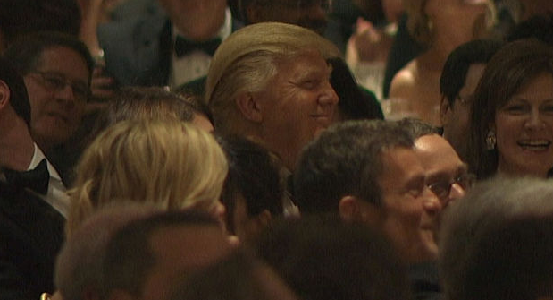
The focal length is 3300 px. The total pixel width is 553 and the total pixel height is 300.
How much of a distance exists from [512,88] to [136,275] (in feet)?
16.0

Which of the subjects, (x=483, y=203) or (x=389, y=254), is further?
(x=483, y=203)

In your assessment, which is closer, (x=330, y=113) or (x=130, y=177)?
(x=130, y=177)

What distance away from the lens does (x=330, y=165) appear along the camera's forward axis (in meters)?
8.28

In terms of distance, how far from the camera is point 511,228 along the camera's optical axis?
605cm

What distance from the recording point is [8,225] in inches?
345

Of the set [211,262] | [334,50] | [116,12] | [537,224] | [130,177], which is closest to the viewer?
[211,262]

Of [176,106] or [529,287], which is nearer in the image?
[529,287]

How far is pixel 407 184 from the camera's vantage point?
8312 millimetres

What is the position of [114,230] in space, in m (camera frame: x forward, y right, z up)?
(5.68, -0.28, -0.14)

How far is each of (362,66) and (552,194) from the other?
22.1 ft

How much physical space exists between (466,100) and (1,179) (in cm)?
235

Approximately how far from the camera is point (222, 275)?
454cm

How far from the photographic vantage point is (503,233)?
607 centimetres

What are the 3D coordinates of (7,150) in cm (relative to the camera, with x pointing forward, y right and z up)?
(938, -76, 0)

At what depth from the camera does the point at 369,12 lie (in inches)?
611

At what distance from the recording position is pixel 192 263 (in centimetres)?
536

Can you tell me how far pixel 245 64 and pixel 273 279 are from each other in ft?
18.5

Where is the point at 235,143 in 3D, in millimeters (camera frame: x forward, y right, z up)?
(8352, -104, 16)

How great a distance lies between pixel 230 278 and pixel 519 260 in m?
1.50

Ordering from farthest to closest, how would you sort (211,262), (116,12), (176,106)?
(116,12) → (176,106) → (211,262)

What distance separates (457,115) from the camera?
1081 cm

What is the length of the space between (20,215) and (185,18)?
3.70 metres
